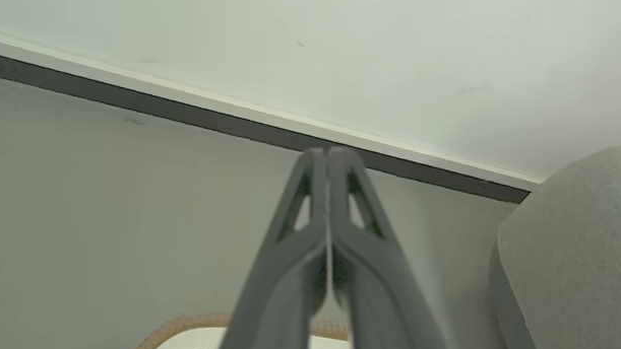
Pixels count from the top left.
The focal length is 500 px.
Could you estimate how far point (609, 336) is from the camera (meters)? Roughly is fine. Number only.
0.52
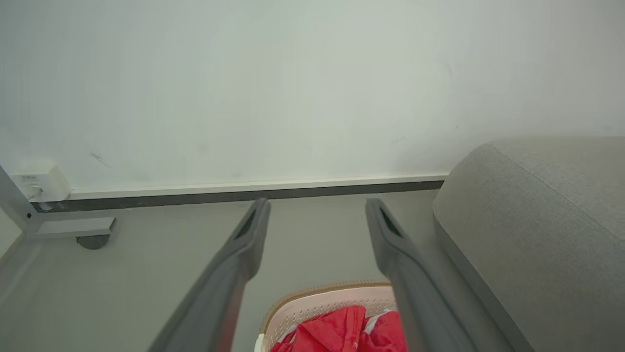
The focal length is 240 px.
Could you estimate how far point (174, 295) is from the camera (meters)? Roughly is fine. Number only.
0.52
